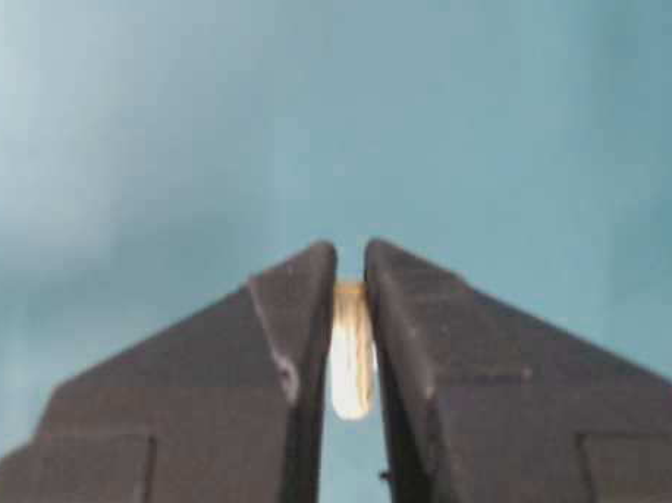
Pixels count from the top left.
Is the spot at pixel (118, 59) more than 10 cm from where the picture was taken?
yes
Report the depth value at the spot at pixel (143, 219). Answer in a sentence.
The depth of the spot at pixel (143, 219) is 23.9 cm.
the camera and the spot at pixel (66, 166) less than 10 cm apart?
no
Please estimate how far the spot at pixel (636, 82) lies from the spot at pixel (273, 112). Answer in a sentence.
The actual distance between the spot at pixel (636, 82) and the spot at pixel (273, 112) is close to 8.7 cm.
From where this photo was taken, how far away is the spot at pixel (273, 112)? Answer in a sentence.
Measured from the camera, the spot at pixel (273, 112) is 23.4 cm away.
What is the direct line distance between the spot at pixel (118, 59) and the spot at pixel (66, 166)? Answer in a sentence.
The direct distance between the spot at pixel (118, 59) and the spot at pixel (66, 166) works out to 3.0 cm.
Let me know the depth of the spot at pixel (636, 82). Answer in a sentence.
In this image, the depth of the spot at pixel (636, 82) is roughly 22.6 cm.
Say the depth of the spot at pixel (459, 32). Answer in a sentence.
The distance from the camera to the spot at pixel (459, 32) is 22.9 cm.
